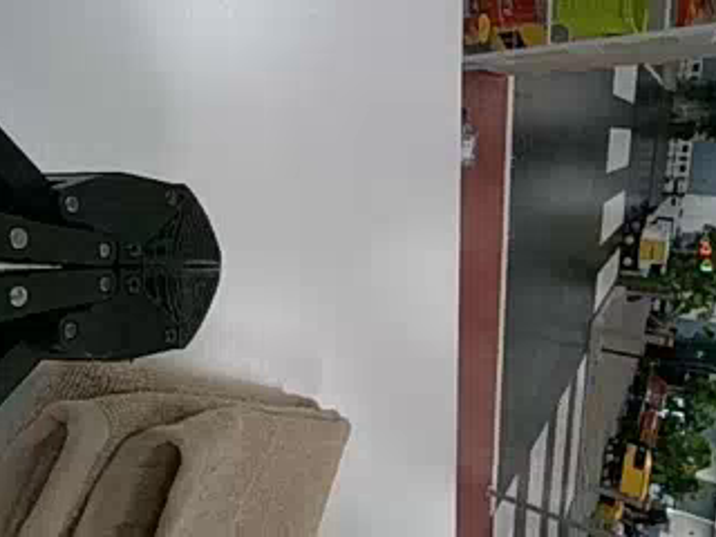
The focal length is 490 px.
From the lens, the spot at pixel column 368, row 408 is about 0.45 m away.
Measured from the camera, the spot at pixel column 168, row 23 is 0.25 m away.
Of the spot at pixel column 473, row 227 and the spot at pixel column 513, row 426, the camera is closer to the spot at pixel column 473, row 227.
